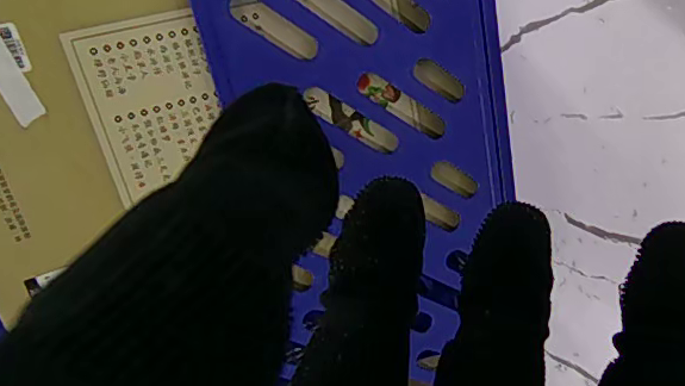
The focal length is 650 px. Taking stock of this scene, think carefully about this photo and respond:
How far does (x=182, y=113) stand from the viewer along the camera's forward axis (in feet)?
0.831

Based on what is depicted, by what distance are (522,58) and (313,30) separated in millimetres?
86

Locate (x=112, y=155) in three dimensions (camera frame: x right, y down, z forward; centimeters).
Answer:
(-7.9, -1.3, 25.0)

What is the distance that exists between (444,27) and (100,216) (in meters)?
0.151

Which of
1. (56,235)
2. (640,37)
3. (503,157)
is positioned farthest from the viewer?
(503,157)

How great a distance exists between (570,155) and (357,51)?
9.5 centimetres

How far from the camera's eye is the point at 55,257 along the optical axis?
0.835ft

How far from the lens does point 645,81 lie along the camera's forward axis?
0.202 m

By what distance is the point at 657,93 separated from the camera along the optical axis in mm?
199

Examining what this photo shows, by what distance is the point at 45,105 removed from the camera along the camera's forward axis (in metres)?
0.239

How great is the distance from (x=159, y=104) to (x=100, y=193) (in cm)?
3.8

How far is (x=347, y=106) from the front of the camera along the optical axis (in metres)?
0.274

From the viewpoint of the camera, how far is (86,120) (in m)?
0.244

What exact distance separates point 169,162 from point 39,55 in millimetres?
53

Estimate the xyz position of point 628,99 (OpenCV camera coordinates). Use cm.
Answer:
(9.9, -3.3, 21.2)

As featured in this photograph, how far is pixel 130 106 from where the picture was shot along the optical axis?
248mm

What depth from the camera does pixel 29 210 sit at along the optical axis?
24.7 cm

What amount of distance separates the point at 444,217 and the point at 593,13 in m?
0.121

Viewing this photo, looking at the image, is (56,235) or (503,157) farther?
(503,157)

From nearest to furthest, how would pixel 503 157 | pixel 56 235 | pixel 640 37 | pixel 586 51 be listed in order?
pixel 640 37, pixel 586 51, pixel 56 235, pixel 503 157

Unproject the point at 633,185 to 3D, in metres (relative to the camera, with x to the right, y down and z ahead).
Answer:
(0.106, -0.003, 0.223)
